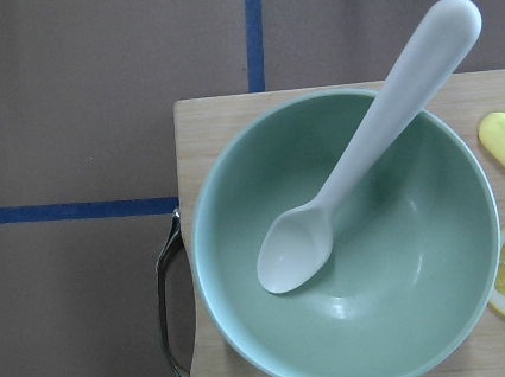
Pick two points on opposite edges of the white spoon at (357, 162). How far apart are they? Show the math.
Real size ≈ 16.2 cm
Endpoints: (265, 288), (474, 3)
Size in pixels = √((474 - 265)² + (288 - 3)²) = 353 px
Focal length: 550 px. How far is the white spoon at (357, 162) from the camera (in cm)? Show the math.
Depth = focal length × real size / size in pixels = 550 × 16.2 / 353 = 25.2 cm
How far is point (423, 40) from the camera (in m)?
0.219
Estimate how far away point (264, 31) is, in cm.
33.5
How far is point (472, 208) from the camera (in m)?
0.249
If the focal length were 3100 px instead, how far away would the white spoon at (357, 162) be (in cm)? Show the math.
Depth = focal length × real size / size in pixels = 3100 × 16.2 / 353 = 142.3 cm
